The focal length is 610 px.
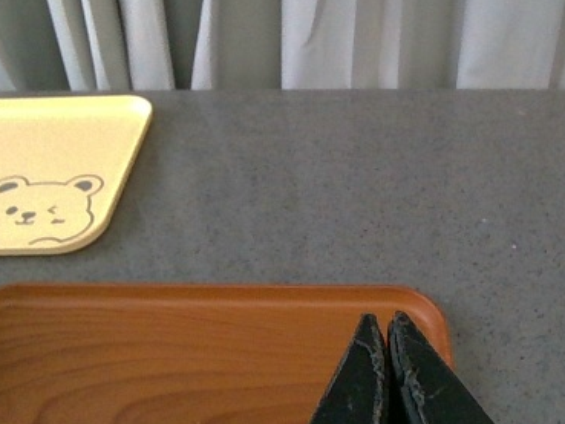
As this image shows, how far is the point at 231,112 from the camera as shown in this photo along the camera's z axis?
608mm

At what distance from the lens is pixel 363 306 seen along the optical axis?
39.4cm

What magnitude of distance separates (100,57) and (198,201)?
233 millimetres

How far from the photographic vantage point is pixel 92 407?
353 mm

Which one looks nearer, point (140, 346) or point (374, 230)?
point (140, 346)

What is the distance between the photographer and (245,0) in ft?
1.953

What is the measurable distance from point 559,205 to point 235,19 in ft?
1.160

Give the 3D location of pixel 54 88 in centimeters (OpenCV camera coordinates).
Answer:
(-25.0, -13.7, 69.2)

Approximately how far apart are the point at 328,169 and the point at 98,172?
19.7cm

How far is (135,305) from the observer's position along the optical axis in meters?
0.410

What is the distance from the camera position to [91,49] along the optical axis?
638 millimetres

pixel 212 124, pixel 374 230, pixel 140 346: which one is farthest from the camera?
pixel 212 124

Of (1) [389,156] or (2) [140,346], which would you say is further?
(1) [389,156]

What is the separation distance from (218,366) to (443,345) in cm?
13.4

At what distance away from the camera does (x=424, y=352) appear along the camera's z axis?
87mm

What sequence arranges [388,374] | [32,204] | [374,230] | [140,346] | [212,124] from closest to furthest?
[388,374]
[140,346]
[374,230]
[32,204]
[212,124]

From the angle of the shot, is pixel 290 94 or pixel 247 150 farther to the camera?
pixel 290 94

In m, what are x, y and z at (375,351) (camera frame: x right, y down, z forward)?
(0.013, 0.020, 0.087)

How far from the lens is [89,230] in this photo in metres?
0.459

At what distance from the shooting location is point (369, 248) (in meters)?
0.441

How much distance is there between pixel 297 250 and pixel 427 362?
0.362m

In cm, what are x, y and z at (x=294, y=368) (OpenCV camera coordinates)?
(0.8, 9.2, 36.2)

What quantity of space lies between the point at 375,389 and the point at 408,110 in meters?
0.542
